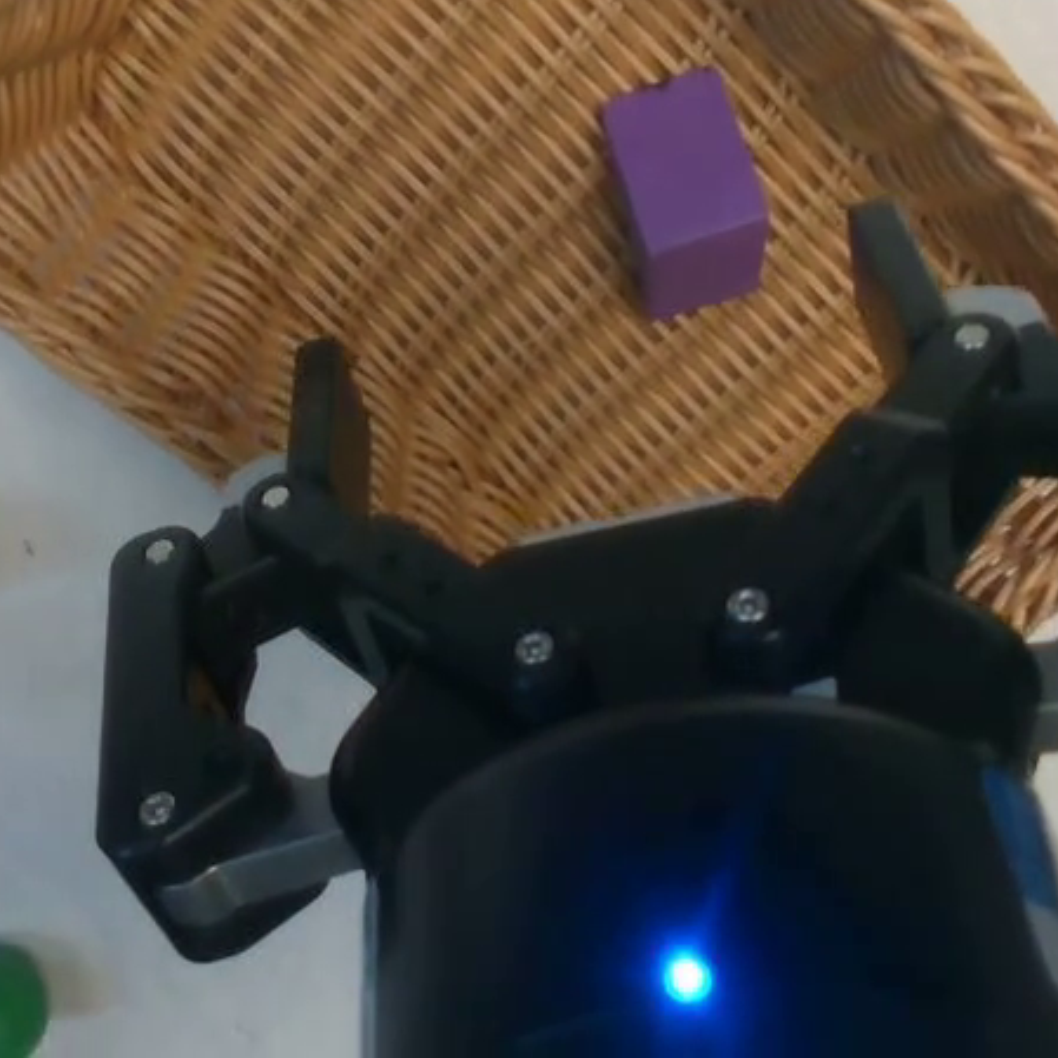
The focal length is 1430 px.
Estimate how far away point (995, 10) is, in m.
0.350
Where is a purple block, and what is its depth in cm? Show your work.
Location: (689, 180)
Edge pixels: (665, 83), (717, 303)
Size in pixels = √((717 - 665)² + (303 - 83)²) = 226 px
Real size ≈ 5.5 cm
Distance = focal length × real size / size in pixels = 1430 × 5.5 / 226 = 34.8 cm
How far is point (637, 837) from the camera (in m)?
0.111
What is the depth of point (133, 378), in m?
0.332
